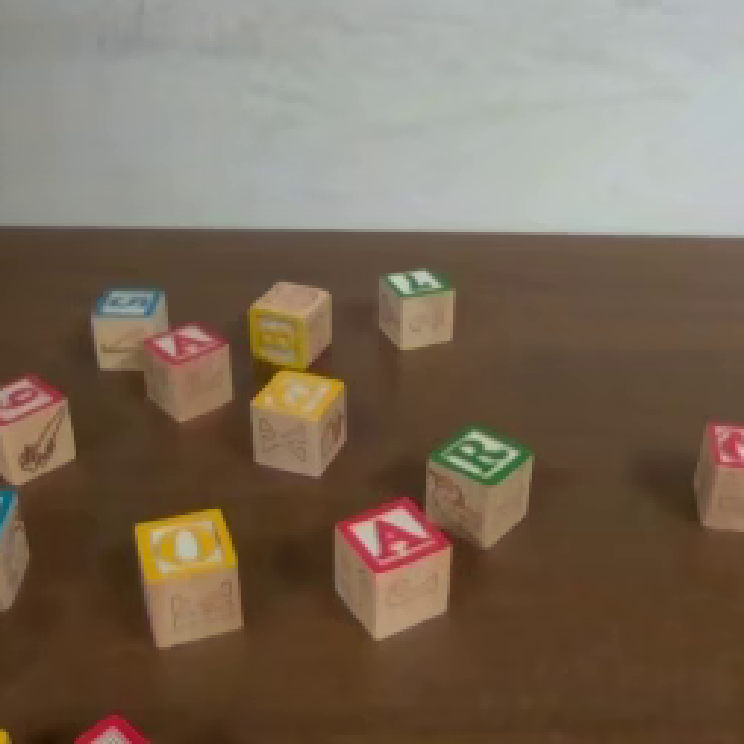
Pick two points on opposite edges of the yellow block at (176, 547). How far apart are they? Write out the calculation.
Actual span ≈ 3.0 cm
Edge pixels: (139, 555), (228, 537)
Apparent span = √((228 - 139)² + (555 - 537)²) = 91 px
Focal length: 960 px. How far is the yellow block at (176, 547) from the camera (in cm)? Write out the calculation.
Depth = focal length · actual span / apparent span = 960 · 3.0 / 91 = 31.6 cm
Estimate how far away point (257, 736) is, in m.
0.289
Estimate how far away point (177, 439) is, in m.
0.423
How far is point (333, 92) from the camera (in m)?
0.581
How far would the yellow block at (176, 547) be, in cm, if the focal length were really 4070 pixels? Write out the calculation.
Depth = focal length · actual span / apparent span = 4070 · 3.0 / 91 = 134.2 cm
